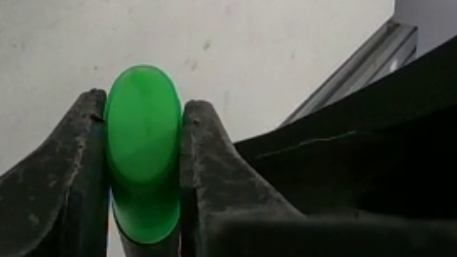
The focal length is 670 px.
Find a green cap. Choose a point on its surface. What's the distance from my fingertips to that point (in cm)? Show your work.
Where the fingertips would meet: pixel (151, 113), depth ≈ 14.9 cm
Green cap: pixel (144, 103), depth ≈ 12.9 cm
Forward = object depth − fingertip depth = 12.9 − 14.9 = -2.0 cm
Right of the fingertips ≈ -0.1 cm
Down from the fingertips ≈ -0.4 cm
Straight-line distance = √(forward² + right² + down²) = √((-2.0)² + (-0.1)² + (-0.4)²) = 2.0 cm
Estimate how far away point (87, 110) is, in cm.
13.4
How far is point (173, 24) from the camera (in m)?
0.369
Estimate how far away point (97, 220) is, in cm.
10.1
